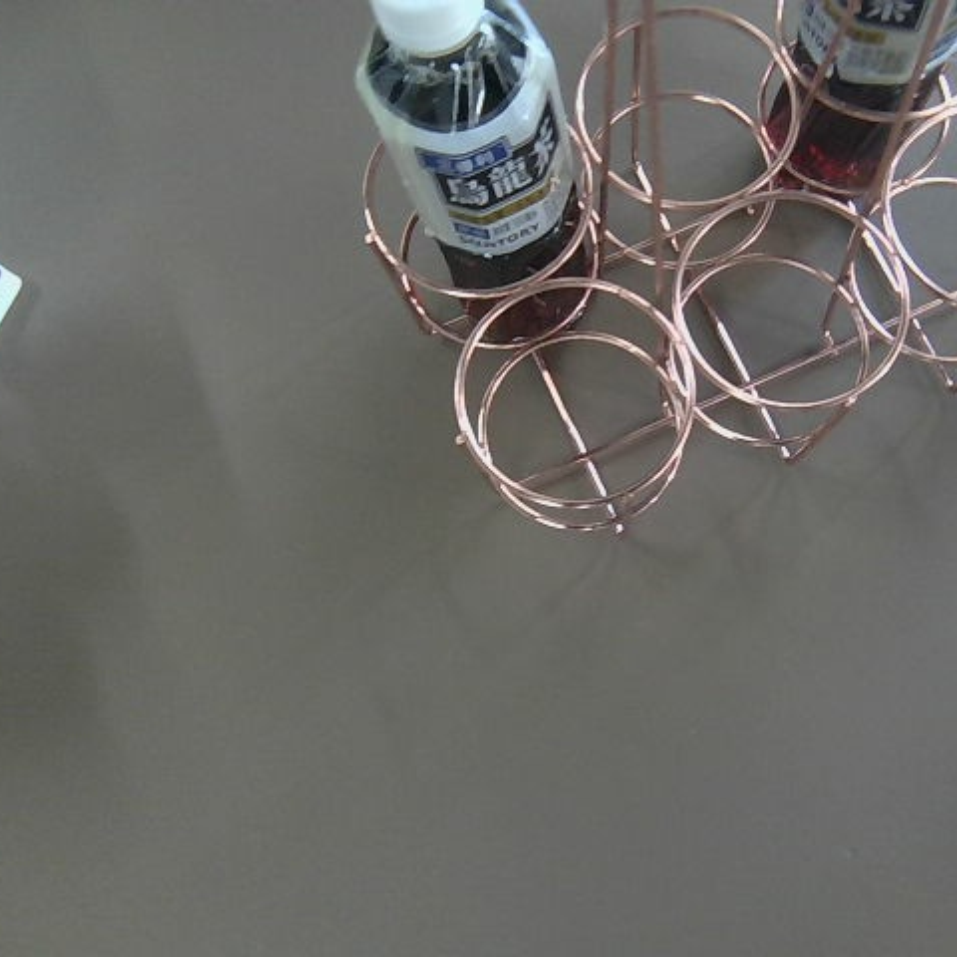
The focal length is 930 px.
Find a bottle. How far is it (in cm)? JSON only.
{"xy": [455, 78], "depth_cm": 27.6}
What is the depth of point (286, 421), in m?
0.453
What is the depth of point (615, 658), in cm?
43.3
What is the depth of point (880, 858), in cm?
41.8
